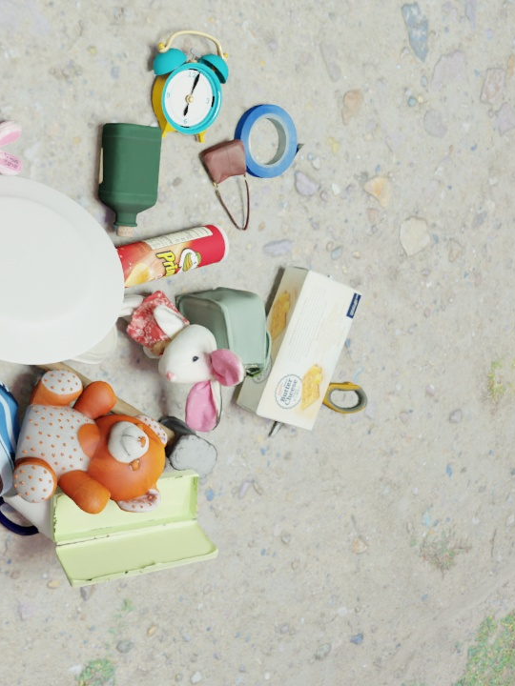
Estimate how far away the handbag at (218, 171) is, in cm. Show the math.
Endpoints: (216, 143), (247, 229)
True span ≈ 11.9 cm
Span in the image = √((247 − 216)² + (229 − 143)²) = 91 px
Focal length ≈ 880 px
Distance = focal length × true span ÷ span in the image = 880 × 11.9 ÷ 91 = 115.1 cm
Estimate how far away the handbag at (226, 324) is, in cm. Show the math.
Endpoints: (180, 294), (264, 373)
True span ≈ 14.7 cm
Span in the image = √((264 − 180)² + (373 − 294)²) = 115 px
Distance = focal length × true span ÷ span in the image = 880 × 14.7 ÷ 115 = 112.5 cm
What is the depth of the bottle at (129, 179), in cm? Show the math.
Endpoints: (131, 123), (124, 234)
True span ≈ 13.2 cm
Span in the image = √((131 − 124)² + (234 − 123)²) = 111 px
Distance = focal length × true span ÷ span in the image = 880 × 13.2 ÷ 111 = 104.6 cm
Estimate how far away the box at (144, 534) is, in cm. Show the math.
Endpoints: (52, 540), (196, 509)
True span ≈ 17.5 cm
Span in the image = √((196 − 52)² + (540 − 509)²) = 147 px
Distance = focal length × true span ÷ span in the image = 880 × 17.5 ÷ 147 = 104.8 cm
